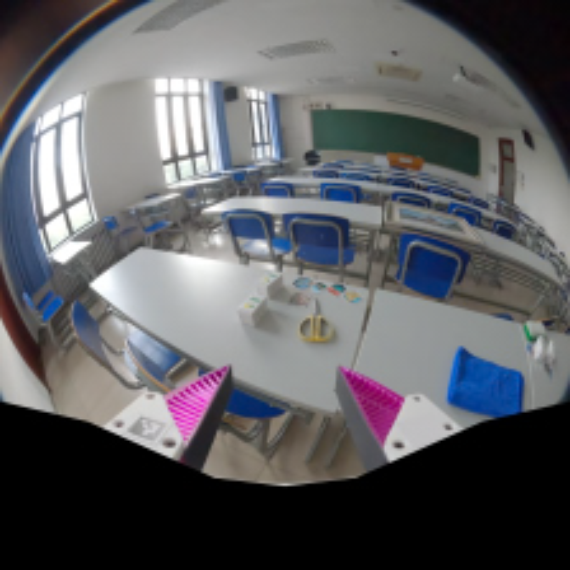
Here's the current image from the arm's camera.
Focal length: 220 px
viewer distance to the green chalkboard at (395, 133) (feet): 15.1
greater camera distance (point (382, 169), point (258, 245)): point (382, 169)
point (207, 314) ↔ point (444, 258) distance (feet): 3.3
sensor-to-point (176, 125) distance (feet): 10.1
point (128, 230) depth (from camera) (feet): 8.7
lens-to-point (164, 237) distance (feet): 9.8
